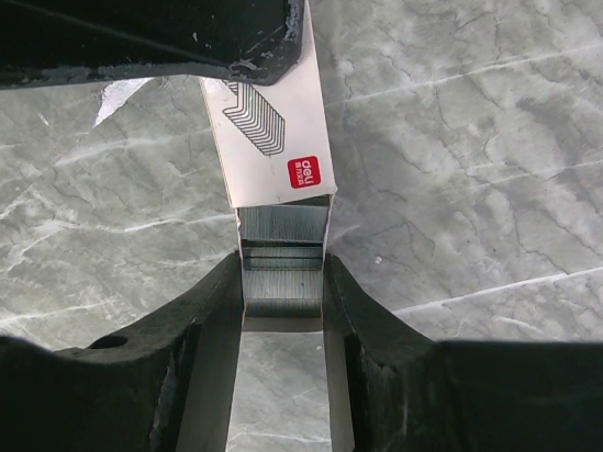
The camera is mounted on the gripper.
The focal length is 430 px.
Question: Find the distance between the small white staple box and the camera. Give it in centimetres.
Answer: about 11.4 cm

